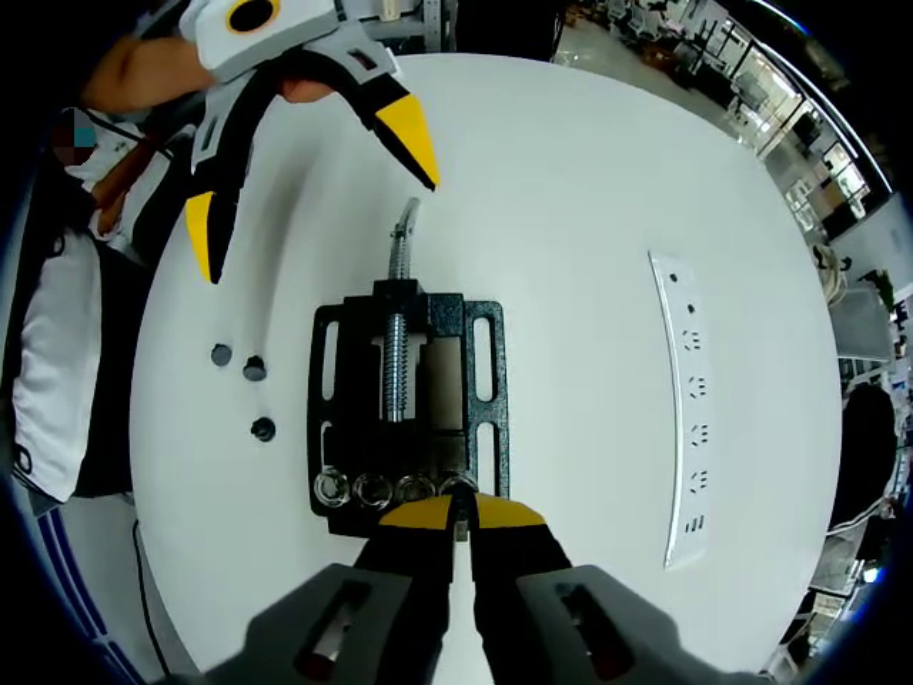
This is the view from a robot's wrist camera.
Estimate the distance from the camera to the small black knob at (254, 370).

I'd say 18.8 cm.

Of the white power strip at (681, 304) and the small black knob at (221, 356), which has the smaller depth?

I'd say the small black knob.

